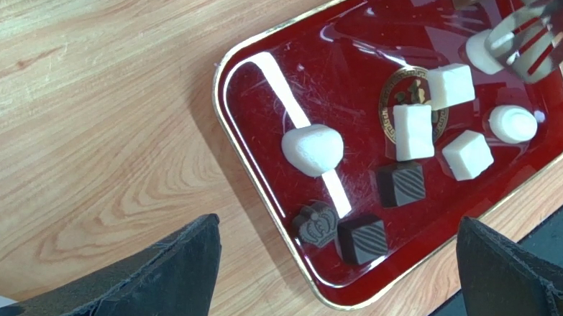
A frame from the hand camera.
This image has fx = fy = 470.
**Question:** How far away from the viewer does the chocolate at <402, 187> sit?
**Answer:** 0.289 meters

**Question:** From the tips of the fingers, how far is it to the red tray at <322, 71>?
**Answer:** 0.151 meters

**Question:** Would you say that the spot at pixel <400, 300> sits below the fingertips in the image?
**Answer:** yes

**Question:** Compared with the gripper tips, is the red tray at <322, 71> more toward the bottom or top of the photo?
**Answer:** top

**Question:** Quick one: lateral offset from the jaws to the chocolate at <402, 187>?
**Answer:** 0.038 meters right

